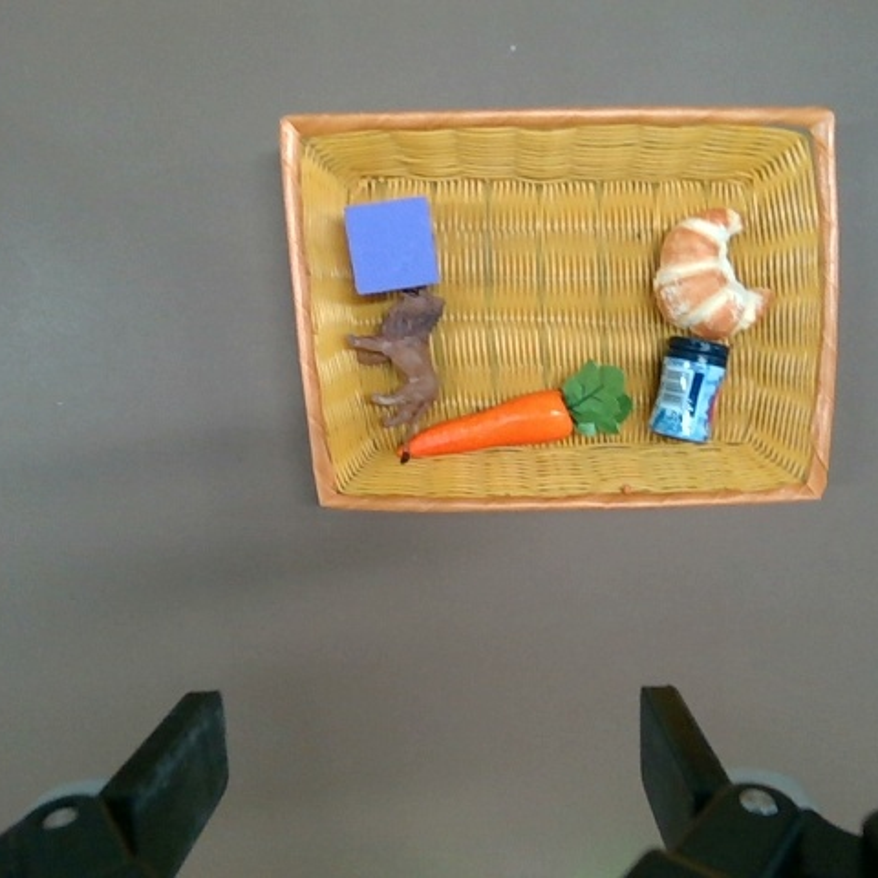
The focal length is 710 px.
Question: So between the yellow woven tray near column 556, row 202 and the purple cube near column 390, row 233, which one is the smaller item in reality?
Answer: purple cube

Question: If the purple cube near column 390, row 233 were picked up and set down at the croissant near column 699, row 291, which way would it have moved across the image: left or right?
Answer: right

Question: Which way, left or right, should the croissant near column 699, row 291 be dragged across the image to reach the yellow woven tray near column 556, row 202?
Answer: left

